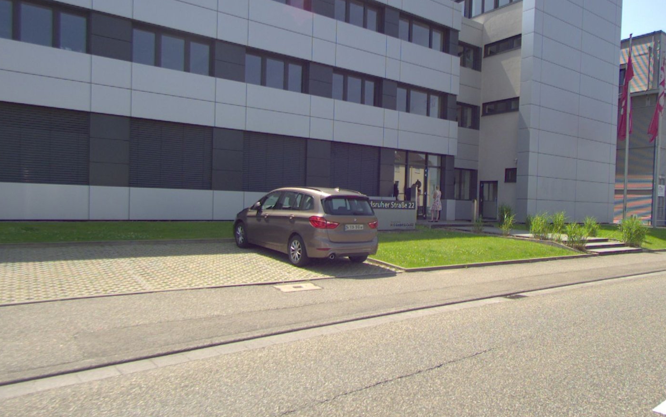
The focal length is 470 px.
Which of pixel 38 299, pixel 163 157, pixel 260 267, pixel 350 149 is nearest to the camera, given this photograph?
pixel 38 299

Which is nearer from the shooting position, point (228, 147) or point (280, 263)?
point (280, 263)

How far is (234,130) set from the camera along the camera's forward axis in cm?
1835

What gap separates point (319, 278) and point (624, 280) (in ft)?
22.1

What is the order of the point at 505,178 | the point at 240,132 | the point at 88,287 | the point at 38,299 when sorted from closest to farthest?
the point at 38,299, the point at 88,287, the point at 240,132, the point at 505,178

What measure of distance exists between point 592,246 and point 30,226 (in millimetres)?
16734

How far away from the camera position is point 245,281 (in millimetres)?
8317

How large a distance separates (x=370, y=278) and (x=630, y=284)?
5507mm

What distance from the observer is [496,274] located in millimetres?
10081

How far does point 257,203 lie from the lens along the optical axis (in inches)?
453

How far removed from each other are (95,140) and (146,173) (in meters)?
1.79

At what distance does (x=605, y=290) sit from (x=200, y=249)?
8.95m

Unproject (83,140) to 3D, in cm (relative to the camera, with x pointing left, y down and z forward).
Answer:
(791, -211, 1591)

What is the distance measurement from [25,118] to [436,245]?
12.8 meters

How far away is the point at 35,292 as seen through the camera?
7.09 meters

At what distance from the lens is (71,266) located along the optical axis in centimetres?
901

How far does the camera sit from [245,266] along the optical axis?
969 cm

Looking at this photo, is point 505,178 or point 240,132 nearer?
point 240,132

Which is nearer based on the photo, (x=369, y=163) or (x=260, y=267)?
(x=260, y=267)

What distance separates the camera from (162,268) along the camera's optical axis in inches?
365

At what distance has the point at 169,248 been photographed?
11.7 meters

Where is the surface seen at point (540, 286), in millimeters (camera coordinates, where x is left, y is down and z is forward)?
(-4073, 1466, 9031)

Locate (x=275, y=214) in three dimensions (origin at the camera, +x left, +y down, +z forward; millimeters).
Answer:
(1267, 140, 10799)
